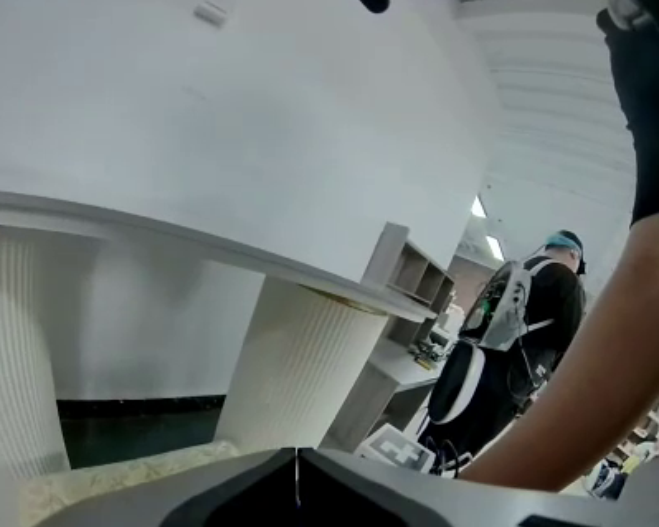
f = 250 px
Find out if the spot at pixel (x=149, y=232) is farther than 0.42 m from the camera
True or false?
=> False.
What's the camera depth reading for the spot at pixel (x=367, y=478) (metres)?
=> It's about 0.066 m away.
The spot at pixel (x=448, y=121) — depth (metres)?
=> 1.324 m from the camera.
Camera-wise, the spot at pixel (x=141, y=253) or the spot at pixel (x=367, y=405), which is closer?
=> the spot at pixel (x=141, y=253)
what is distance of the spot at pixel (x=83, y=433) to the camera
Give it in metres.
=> I'd estimate 0.436 m.
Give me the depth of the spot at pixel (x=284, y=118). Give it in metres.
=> About 0.745 m.
